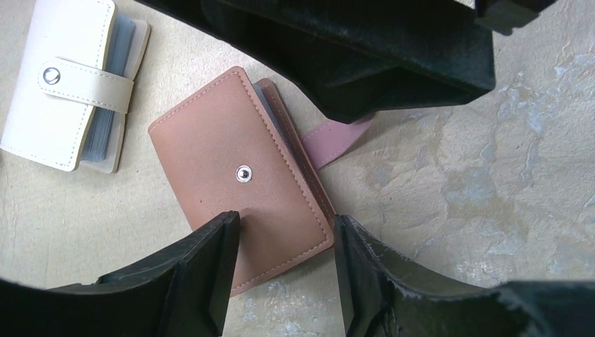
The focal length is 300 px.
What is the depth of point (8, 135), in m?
0.19
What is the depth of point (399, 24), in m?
0.06
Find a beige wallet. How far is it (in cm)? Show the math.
Position in the image: (232, 156)
Opposite edges: (199, 90), (288, 268)
Apparent span = sqrt((288 - 199)^2 + (268 - 90)^2) = 199 px
Real span: about 10.2 cm
Depth = focal length * real span / apparent span = 300 * 10.2 / 199 = 15.4 cm
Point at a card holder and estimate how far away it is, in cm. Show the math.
Position in the image: (67, 86)
Opposite edges: (20, 68), (129, 96)
Apparent span = sqrt((129 - 20)^2 + (96 - 68)^2) = 113 px
Real span: about 7.0 cm
Depth = focal length * real span / apparent span = 300 * 7.0 / 113 = 18.6 cm
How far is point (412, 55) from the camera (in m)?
0.06
